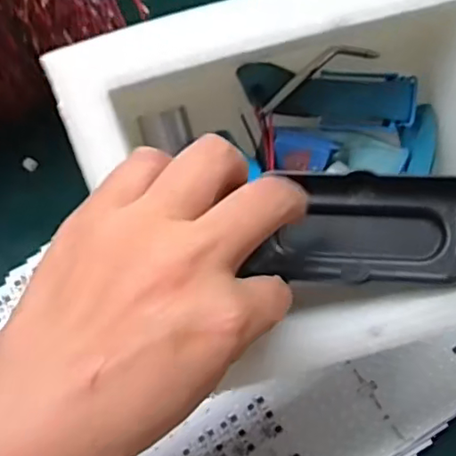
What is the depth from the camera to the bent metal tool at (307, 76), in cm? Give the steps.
Opposite edges: (259, 112), (374, 51)
True size across the line of sight ≈ 6.7 cm
Size in pixels = √((374 - 259)² + (112 - 51)²) = 130 px
Focal length ≈ 580 px
Depth = focal length · true size / size in pixels = 580 · 6.7 / 130 = 29.9 cm
